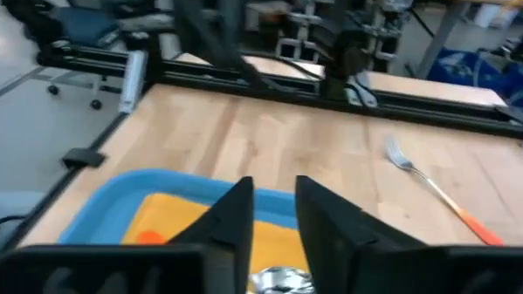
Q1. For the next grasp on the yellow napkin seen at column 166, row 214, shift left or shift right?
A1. left

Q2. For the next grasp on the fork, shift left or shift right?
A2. right

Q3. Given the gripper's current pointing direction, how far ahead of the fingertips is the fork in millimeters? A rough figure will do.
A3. 193 millimeters

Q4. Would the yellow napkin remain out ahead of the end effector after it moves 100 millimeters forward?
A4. yep

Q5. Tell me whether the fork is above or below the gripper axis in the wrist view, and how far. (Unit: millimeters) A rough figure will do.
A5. 186 millimeters down

